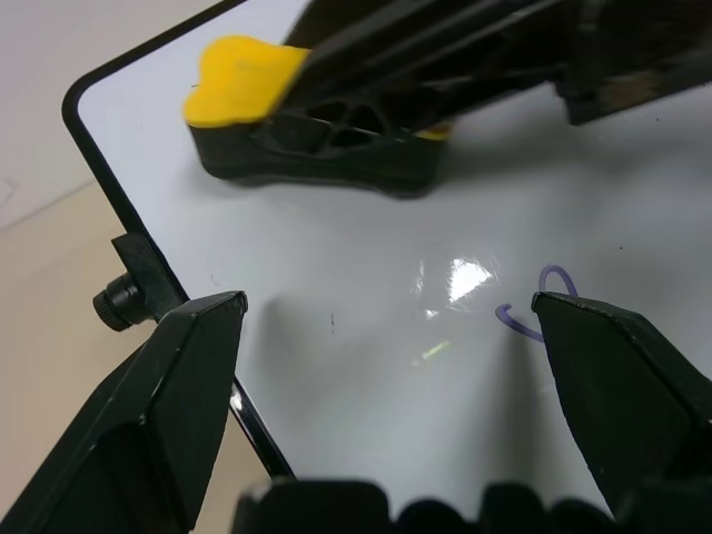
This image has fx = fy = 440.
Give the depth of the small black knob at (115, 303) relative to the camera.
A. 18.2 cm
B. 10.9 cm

B.

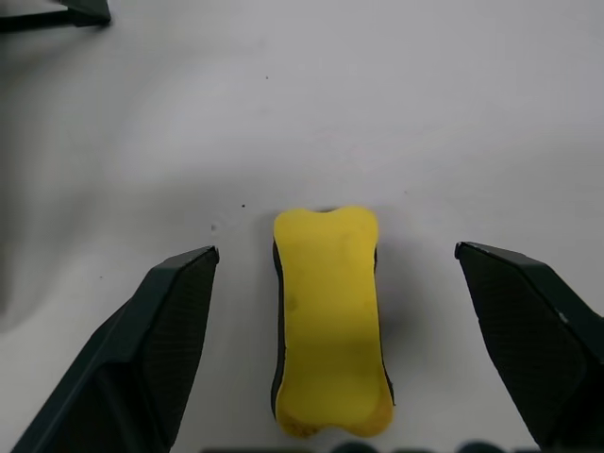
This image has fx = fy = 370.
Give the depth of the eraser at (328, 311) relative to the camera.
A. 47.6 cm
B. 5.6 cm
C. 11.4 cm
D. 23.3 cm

C.

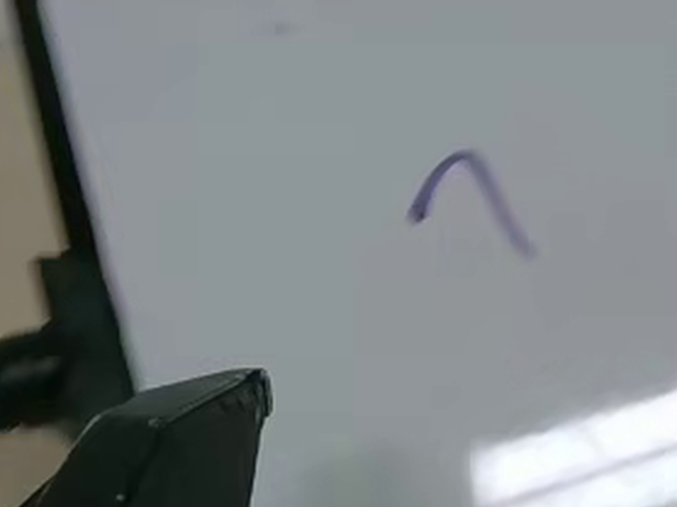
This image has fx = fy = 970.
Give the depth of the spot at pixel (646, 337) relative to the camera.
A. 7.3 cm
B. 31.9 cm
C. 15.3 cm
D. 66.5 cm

C.

